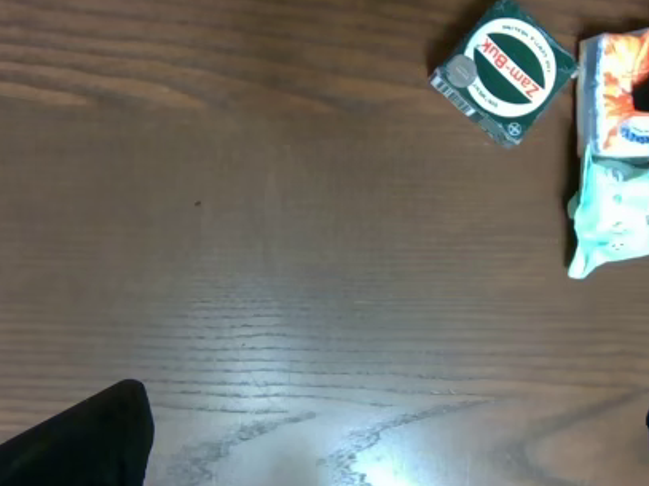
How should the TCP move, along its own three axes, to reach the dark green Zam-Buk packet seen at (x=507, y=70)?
right: 6.4cm; up: 2.3cm; forward: 23.6cm
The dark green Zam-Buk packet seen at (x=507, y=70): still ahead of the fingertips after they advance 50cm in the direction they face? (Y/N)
N
